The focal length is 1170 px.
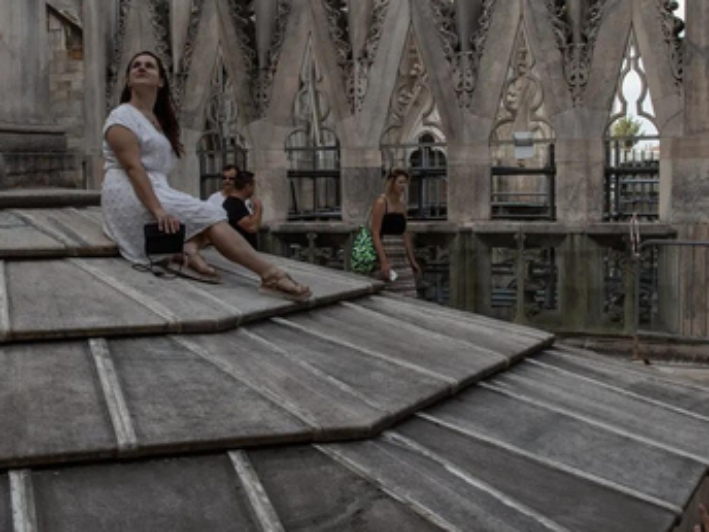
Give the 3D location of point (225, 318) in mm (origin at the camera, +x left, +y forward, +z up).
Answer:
(513, 4635, -209)

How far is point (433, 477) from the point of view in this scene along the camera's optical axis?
388cm

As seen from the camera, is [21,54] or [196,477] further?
[21,54]

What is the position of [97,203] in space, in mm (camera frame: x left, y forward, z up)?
(1369, 6189, 335)

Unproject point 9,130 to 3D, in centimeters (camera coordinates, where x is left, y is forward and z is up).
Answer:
(181, 607, 71)

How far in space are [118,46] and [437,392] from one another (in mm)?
9520

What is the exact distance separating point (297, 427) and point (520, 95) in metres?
7.91

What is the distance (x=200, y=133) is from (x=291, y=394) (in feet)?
28.9

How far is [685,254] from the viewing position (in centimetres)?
982

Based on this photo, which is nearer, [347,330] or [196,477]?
[196,477]

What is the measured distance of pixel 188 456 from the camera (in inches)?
147

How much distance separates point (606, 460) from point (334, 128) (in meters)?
7.60

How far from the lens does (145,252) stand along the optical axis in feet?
17.0

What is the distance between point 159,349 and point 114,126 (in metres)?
1.11

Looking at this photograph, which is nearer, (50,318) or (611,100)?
(50,318)

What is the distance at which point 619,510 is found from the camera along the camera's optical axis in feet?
13.2

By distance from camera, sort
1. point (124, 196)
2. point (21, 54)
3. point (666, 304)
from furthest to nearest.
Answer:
point (666, 304)
point (21, 54)
point (124, 196)

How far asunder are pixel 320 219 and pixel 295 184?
3.80 feet

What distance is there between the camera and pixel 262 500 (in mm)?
3558

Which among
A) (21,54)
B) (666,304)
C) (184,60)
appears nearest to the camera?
(21,54)

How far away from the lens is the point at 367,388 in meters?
4.41

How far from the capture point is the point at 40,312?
14.6ft

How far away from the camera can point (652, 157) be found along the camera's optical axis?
12176 millimetres
